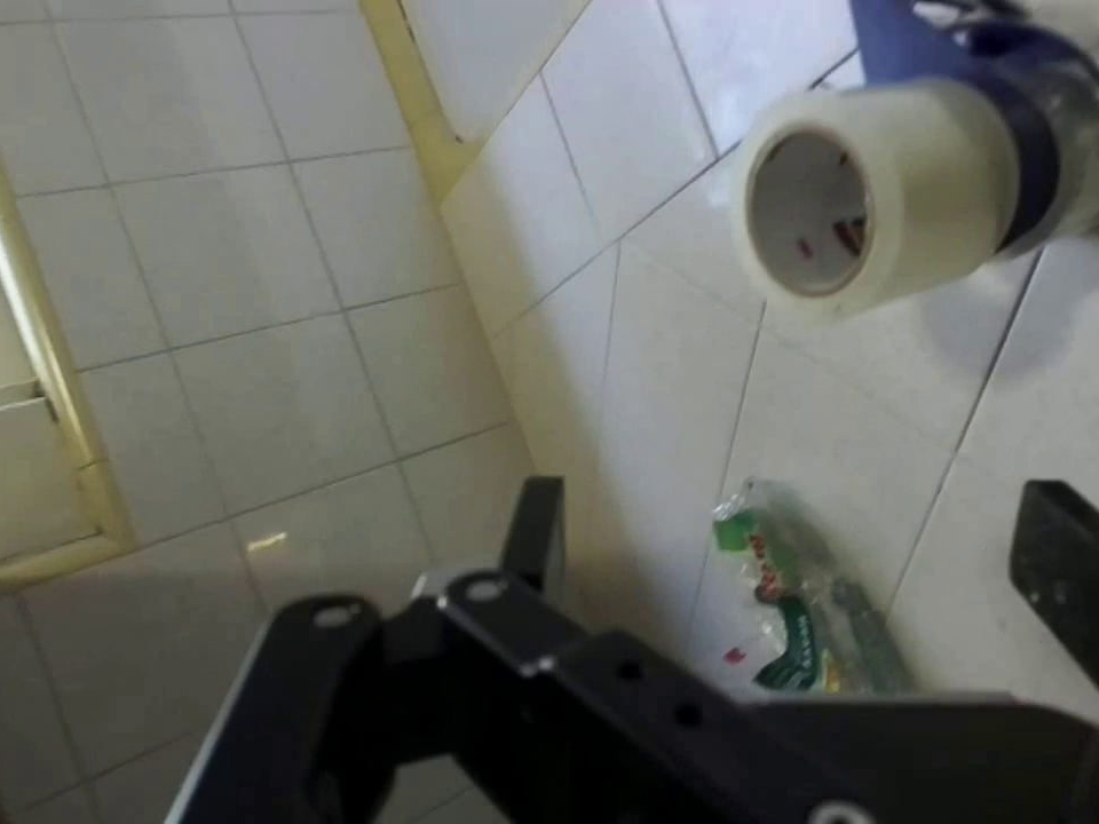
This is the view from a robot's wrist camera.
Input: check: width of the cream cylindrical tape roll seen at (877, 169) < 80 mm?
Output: Yes.
